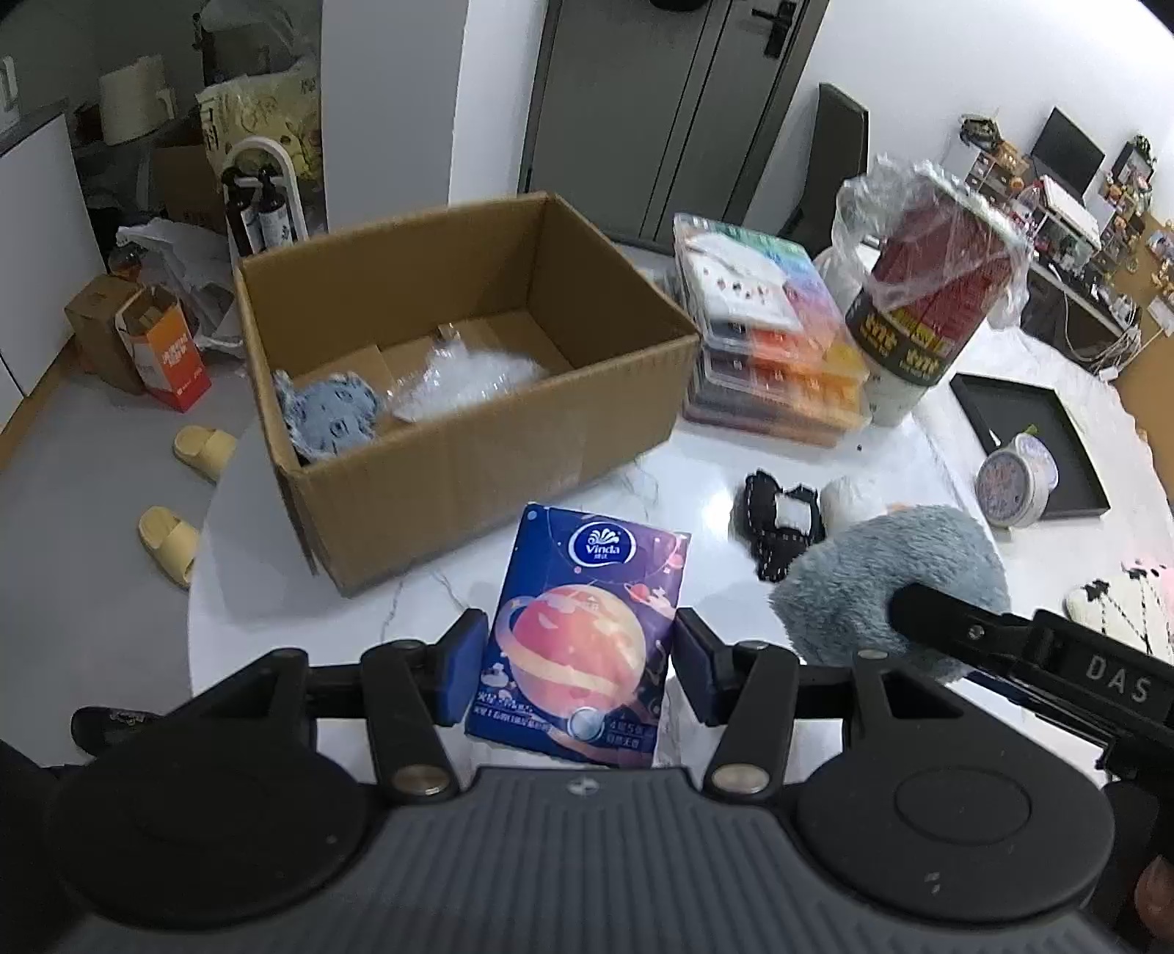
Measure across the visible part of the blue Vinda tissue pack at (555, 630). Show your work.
Real span ≈ 4.6 cm
Edge pixels: (495, 618), (668, 655)
Apparent span = sqrt((668 - 495)^2 + (655 - 618)^2) = 177 px
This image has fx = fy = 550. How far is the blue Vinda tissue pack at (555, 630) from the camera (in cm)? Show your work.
Distance = focal length * real span / apparent span = 550 * 4.6 / 177 = 14.3 cm
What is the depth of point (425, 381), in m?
0.291
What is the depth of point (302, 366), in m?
0.307
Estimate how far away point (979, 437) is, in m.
0.872
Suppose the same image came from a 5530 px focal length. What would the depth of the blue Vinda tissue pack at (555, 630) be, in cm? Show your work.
Distance = focal length * real span / apparent span = 5530 * 4.6 / 177 = 143.7 cm
